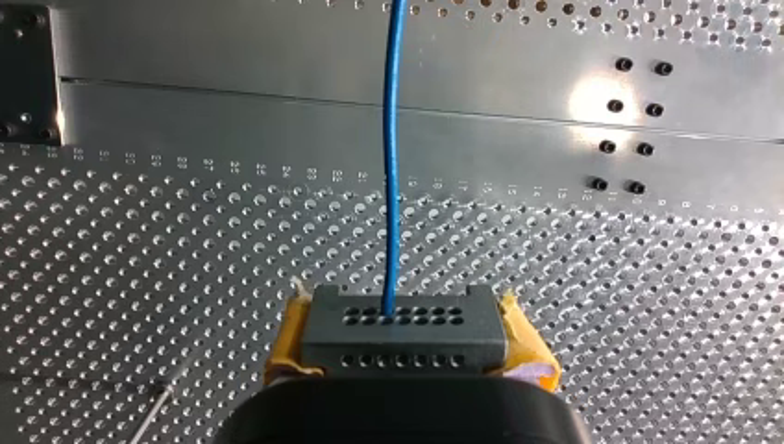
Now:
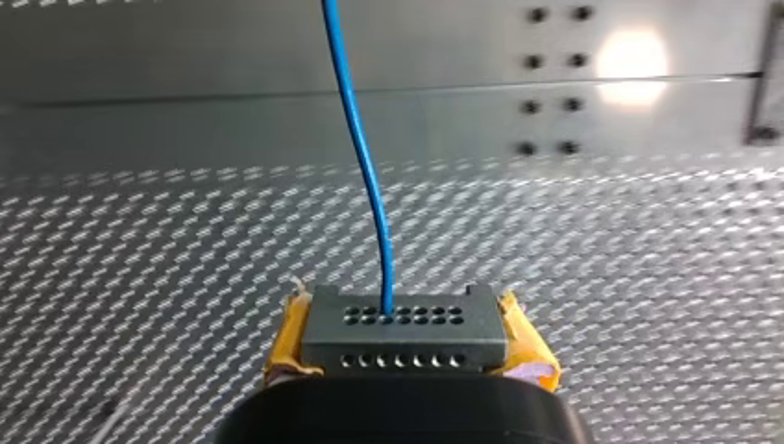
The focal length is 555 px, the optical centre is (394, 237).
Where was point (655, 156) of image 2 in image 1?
[710, 205]
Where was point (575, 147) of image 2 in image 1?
[642, 188]
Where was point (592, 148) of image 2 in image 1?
[656, 191]
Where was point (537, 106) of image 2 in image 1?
[613, 146]
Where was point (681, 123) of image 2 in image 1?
[737, 178]
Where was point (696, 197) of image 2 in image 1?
[740, 246]
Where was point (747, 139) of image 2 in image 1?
out of view
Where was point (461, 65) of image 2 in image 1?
[550, 101]
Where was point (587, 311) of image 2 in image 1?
[628, 340]
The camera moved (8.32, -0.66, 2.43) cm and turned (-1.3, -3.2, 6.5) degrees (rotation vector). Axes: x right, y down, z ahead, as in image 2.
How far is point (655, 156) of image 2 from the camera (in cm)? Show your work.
In image 1: (710, 205)
Lens distortion: small
Corrected for the turn = (710, 205) rotated by (1.3, 3.2, -6.5) degrees = (747, 152)
Disparity in x = 747 - 655 = 92 px
Pixels from centre = 747 - 394 = 353 px
Depth = (focal length * move right - pixels from centre * move ahead) / disparity = (555 * 8.32 - 353 * 2.43) / 92 = (4617.6 - 857.79) / 92 = 3759.81 / 92 = 40.9 cm
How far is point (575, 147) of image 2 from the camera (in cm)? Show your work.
In image 1: (642, 188)
Lens distortion: small
Corrected for the turn = (642, 188) rotated by (1.3, 3.2, -6.5) degrees = (673, 143)
Disparity in x = 673 - 575 = 98 px
Pixels from centre = 673 - 394 = 279 px
Depth = (focal length * move right - pixels from centre * move ahead) / disparity = (555 * 8.32 - 279 * 2.43) / 98 = (4617.6 - 677.97) / 98 = 3939.63 / 98 = 40.2 cm
